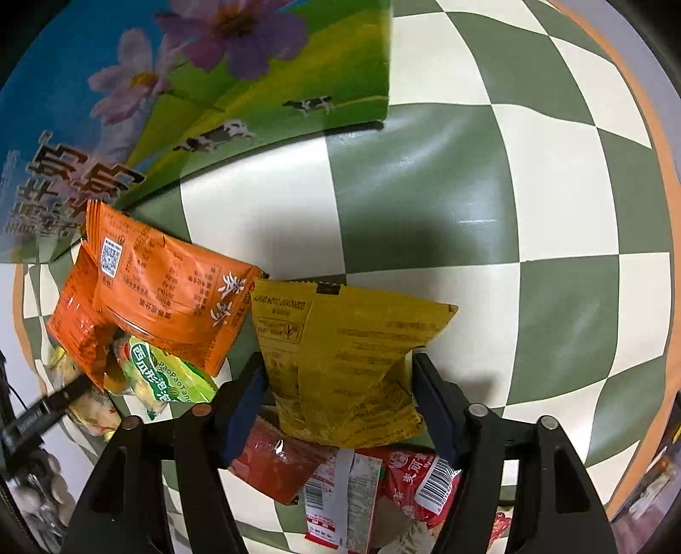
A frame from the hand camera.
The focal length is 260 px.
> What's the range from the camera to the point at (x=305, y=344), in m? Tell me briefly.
Depth: 0.099 m.
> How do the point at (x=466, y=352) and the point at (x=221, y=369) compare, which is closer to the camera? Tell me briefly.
Pretty sure it's the point at (x=466, y=352).
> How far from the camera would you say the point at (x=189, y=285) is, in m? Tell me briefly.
Maybe 0.118 m.
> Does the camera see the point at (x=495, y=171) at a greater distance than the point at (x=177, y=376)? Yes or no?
No
